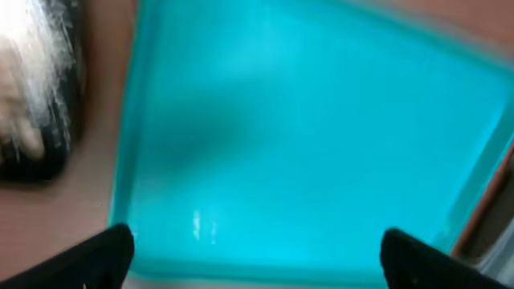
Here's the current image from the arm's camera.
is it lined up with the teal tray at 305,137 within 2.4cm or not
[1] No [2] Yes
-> [1] No
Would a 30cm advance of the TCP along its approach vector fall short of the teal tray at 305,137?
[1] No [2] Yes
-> [1] No
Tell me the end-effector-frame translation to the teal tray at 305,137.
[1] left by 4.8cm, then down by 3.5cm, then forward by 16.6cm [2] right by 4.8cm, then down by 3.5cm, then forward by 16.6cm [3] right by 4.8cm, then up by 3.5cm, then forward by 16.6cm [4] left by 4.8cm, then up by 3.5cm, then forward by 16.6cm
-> [2] right by 4.8cm, then down by 3.5cm, then forward by 16.6cm
